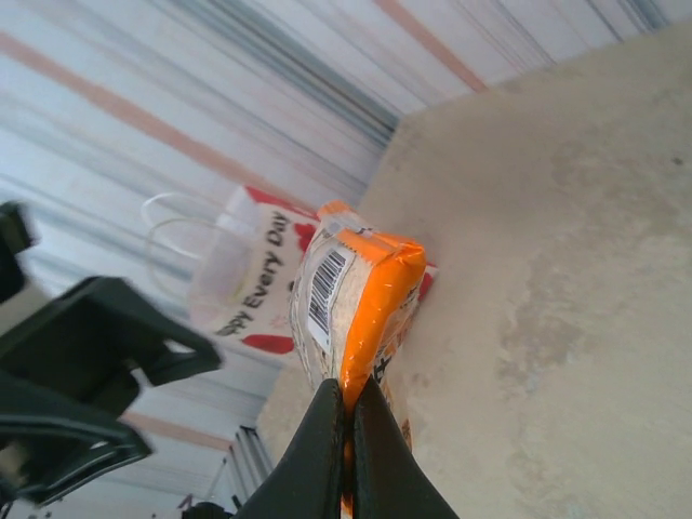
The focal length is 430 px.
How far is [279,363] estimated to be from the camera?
0.935 m

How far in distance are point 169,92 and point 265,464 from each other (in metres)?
0.704

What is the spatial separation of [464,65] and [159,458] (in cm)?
92.3

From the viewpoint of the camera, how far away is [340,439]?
7.5 centimetres

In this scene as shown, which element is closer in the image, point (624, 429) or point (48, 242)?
point (624, 429)

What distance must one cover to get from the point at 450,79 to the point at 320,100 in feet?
0.983

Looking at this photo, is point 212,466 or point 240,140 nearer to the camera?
point 240,140

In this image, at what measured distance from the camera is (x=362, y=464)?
63mm

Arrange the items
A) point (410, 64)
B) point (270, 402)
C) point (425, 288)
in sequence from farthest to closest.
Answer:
point (270, 402), point (410, 64), point (425, 288)

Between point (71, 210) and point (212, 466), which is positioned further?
point (212, 466)

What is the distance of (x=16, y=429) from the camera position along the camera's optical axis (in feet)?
0.541

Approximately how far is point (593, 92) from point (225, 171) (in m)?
0.631

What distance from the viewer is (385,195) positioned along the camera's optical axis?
2.678 feet

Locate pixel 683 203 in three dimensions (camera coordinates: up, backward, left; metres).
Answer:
(0.044, -0.349, -0.281)

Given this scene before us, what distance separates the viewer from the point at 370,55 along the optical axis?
2.454ft

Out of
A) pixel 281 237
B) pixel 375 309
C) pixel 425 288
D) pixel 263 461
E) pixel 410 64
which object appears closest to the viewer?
pixel 375 309

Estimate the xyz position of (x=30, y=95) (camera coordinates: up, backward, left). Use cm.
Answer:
(26.9, -70.4, 52.2)

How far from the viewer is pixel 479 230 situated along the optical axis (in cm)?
54.6

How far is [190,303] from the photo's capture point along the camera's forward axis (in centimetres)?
55.4

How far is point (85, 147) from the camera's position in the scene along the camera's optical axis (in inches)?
29.25

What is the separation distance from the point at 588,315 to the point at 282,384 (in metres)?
0.598

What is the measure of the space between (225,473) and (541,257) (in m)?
0.760

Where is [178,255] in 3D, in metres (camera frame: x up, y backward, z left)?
(0.002, -0.826, 0.320)
